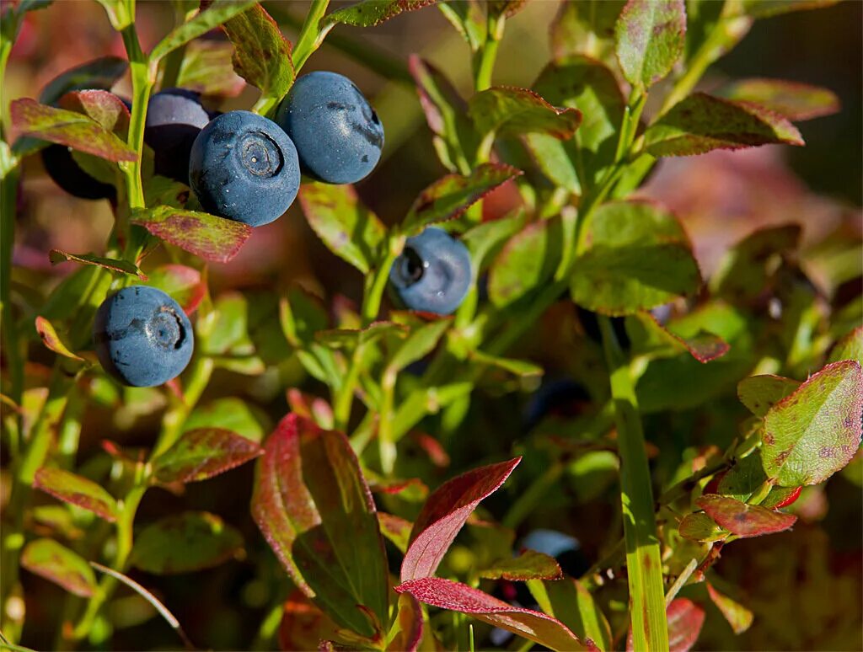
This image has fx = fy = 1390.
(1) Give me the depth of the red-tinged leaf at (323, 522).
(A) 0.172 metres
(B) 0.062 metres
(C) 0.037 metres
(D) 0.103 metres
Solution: (D)
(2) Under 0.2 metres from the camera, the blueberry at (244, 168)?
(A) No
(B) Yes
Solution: (B)
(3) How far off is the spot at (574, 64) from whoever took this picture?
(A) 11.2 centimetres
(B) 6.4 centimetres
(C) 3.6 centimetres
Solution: (A)
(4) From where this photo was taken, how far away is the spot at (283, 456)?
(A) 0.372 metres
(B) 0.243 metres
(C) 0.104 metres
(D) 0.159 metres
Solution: (C)
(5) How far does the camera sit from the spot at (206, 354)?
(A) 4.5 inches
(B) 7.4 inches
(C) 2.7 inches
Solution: (A)
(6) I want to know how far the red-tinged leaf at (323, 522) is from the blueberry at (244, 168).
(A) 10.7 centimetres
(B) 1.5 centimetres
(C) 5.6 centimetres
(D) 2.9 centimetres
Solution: (D)
